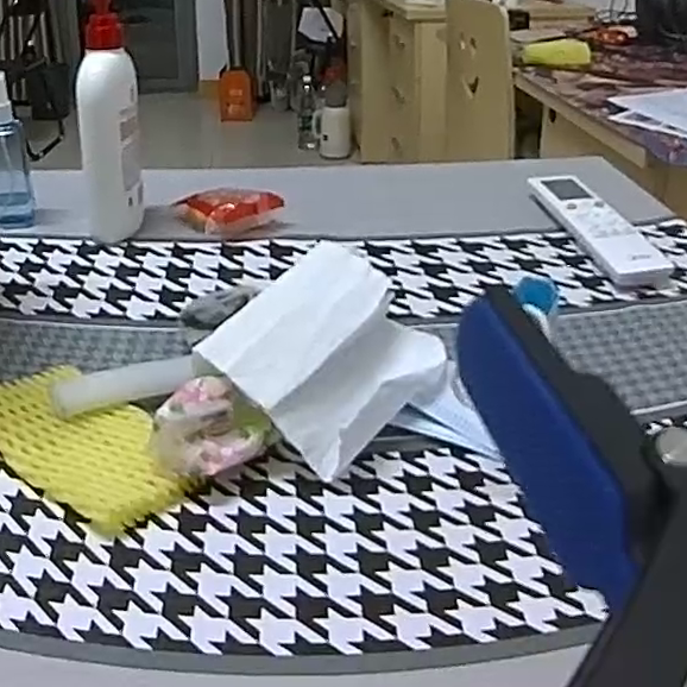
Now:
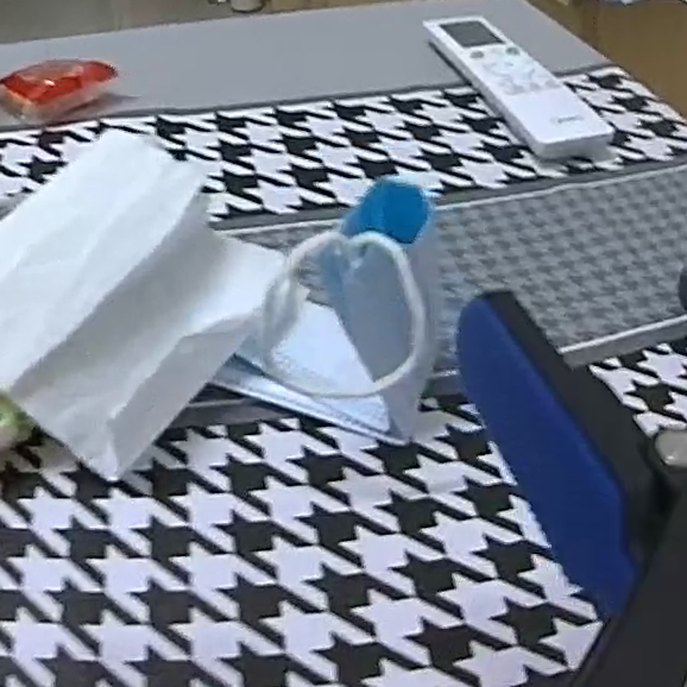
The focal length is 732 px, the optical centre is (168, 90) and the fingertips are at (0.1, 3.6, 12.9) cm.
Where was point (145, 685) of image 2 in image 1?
[361, 610]
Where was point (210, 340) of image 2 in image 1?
[399, 388]
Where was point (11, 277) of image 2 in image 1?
[267, 336]
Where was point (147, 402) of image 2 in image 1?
[362, 424]
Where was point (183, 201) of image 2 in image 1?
[378, 295]
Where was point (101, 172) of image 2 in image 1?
[323, 271]
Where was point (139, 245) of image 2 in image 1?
[352, 321]
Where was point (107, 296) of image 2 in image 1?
[333, 352]
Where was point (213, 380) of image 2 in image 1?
[392, 421]
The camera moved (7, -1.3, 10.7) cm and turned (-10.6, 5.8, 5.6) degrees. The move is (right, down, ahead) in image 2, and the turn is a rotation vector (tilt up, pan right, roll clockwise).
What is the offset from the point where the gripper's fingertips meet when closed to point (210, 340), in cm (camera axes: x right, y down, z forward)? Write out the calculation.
In image 1: (399, 388)
Lens distortion: too large to triangulate
Estimated depth ≈ 22.6 cm
Right of the camera ≈ 1.4 cm
Down from the camera ≈ 8.1 cm
Offset = (right, down, depth) - fingertips = (1.4, 8.1, 22.6) - (0.1, 3.6, 12.9) = (1.3, 4.5, 9.7) cm
Is that point where the fingertips would close? no
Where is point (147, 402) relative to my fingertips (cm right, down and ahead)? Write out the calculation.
In image 1: (362, 424)
Lens distortion: too large to triangulate
Estimated depth ≈ 20.7 cm
Right of the camera ≈ -0.6 cm
Down from the camera ≈ 9.4 cm
Offset = (right, down, depth) - fingertips = (-0.6, 9.4, 20.7) - (0.1, 3.6, 12.9) = (-0.7, 5.8, 7.8) cm
Is that point where the fingertips would close? no
